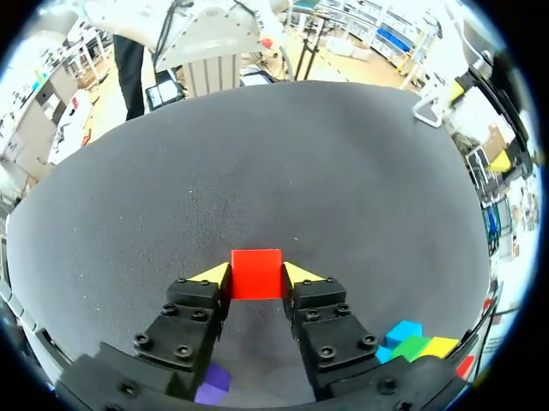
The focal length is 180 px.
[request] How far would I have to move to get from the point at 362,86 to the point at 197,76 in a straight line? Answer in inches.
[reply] 16.1
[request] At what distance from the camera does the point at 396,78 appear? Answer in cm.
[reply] 190.1
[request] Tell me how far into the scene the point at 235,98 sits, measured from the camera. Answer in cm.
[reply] 18.3
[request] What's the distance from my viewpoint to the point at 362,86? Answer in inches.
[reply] 9.2
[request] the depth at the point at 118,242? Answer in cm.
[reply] 11.7
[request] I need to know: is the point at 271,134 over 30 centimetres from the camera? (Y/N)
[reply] N
